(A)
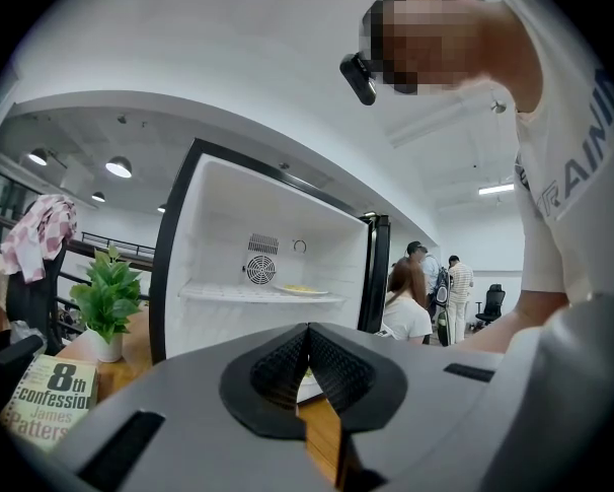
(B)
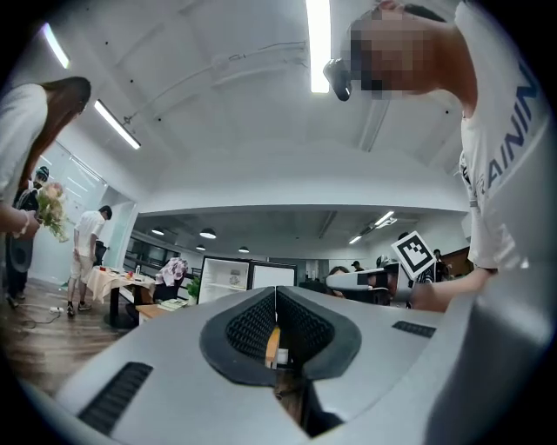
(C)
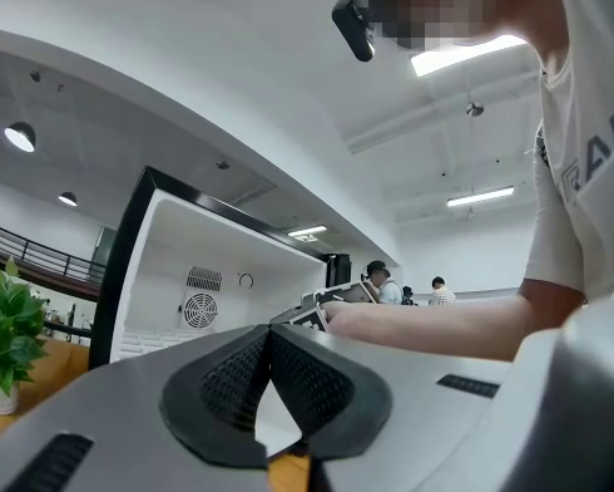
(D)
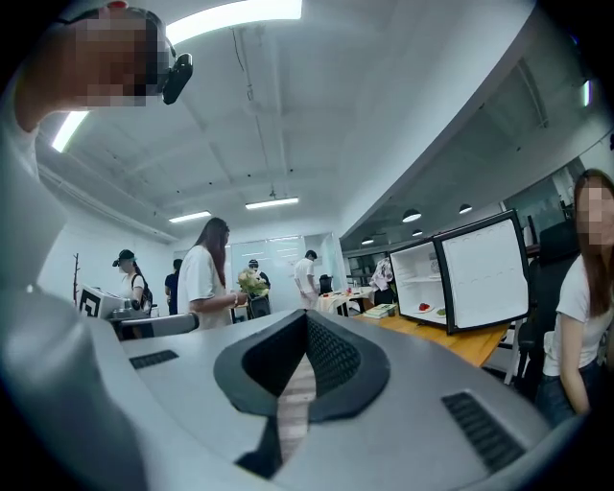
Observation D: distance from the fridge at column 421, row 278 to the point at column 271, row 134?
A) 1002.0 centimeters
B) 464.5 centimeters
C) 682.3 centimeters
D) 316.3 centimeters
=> D
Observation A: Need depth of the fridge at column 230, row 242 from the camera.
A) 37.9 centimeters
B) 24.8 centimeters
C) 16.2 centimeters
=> A
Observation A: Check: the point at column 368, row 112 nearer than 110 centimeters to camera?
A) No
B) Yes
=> A
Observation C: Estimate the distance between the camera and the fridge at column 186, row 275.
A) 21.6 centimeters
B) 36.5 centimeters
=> B
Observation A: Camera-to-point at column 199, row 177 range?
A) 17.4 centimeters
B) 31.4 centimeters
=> A
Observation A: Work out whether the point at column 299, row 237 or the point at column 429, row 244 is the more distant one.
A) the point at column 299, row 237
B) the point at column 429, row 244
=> B
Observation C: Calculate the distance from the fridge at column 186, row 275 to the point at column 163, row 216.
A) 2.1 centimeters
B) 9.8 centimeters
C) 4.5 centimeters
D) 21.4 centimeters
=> D
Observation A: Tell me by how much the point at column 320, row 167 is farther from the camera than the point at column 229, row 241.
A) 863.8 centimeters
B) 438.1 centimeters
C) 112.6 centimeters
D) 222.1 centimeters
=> C
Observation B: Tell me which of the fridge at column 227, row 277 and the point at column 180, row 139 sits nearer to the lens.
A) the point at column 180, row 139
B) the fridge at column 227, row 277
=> B
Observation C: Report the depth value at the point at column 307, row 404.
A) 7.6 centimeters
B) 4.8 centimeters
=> A
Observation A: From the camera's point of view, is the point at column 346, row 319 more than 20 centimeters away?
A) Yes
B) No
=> A
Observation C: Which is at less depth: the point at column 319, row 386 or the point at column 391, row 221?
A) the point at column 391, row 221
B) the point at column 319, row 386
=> B
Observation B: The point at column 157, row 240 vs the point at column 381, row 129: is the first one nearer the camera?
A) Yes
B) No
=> B
